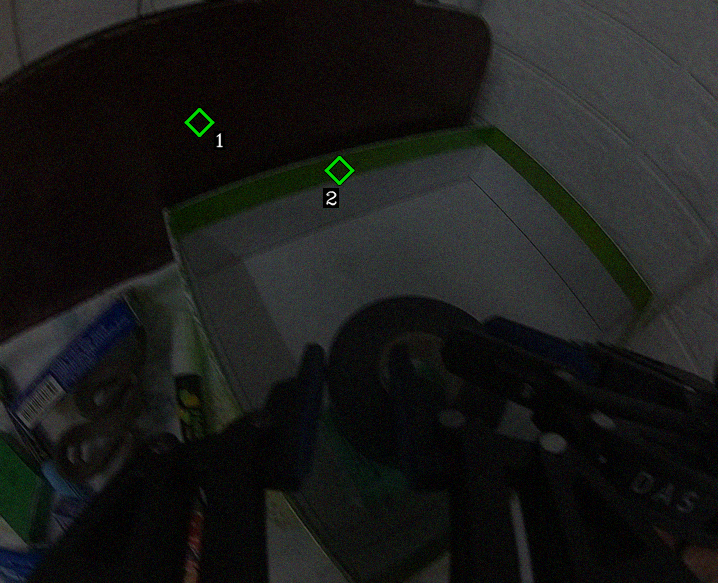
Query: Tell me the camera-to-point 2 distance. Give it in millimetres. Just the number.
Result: 208
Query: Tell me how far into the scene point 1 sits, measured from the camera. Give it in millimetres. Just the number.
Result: 138
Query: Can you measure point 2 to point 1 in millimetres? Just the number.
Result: 98
